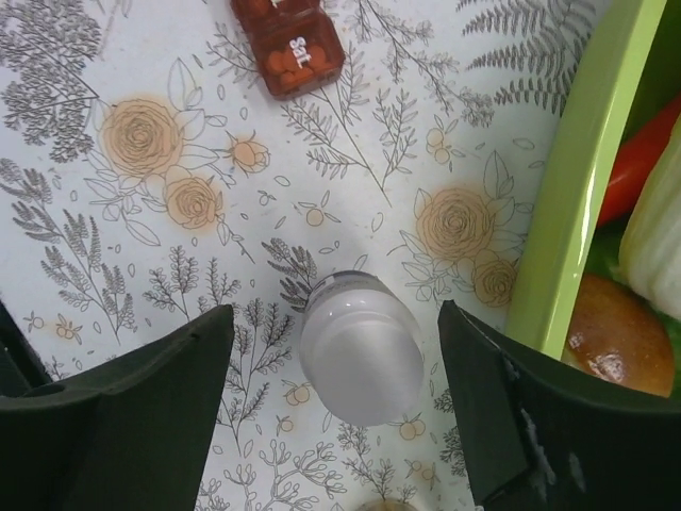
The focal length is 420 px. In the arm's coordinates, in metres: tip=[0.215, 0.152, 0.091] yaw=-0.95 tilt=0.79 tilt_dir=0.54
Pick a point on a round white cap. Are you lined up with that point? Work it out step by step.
Round white cap: pixel (365, 367)
Going straight down, the gripper lands at: (337, 313)
Error right in the image ≈ 0.009 m
Error up in the image ≈ -0.018 m
Image right, in the arm's axes = (cos(yaw), sin(yaw)) = (cos(-0.95), sin(-0.95)) = (0.582, -0.813)
Image up, in the arm's axes = (-sin(yaw), cos(yaw)) = (0.813, 0.582)
Move = error right × image right + error up × image up = 0.009 × (0.582, -0.813) + (-0.018) × (0.813, 0.582) = (-0.009, -0.018) m
Goal = tip + move = (0.215, 0.152) + (-0.009, -0.018) = (0.206, 0.134) m
Distance to move = √((-0.009)² + (-0.018)²) = 0.02012 m
Lined up (within 0.02 m)? 0.02012 ≥ 0.02, so no
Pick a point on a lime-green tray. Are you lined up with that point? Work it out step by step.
Lime-green tray: pixel (628, 79)
Going straight down, the gripper lands at: (337, 313)
Error right in the image ≈ 0.102 m
Error up in the image ≈ 0.083 m
Image right, in the arm's axes = (cos(yaw), sin(yaw)) = (cos(-0.95), sin(-0.95)) = (0.582, -0.813)
Image up, in the arm's axes = (-sin(yaw), cos(yaw)) = (0.813, 0.582)
Move = error right × image right + error up × image up = 0.102 × (0.582, -0.813) + 0.083 × (0.813, 0.582) = (0.127, -0.035) m
Goal = tip + move = (0.215, 0.152) + (0.127, -0.035) = (0.342, 0.117) m
Distance to move = √(0.127² + (-0.035)²) = 0.132 m
Lined up (within 0.02 m)? 0.132 ≥ 0.02, so no
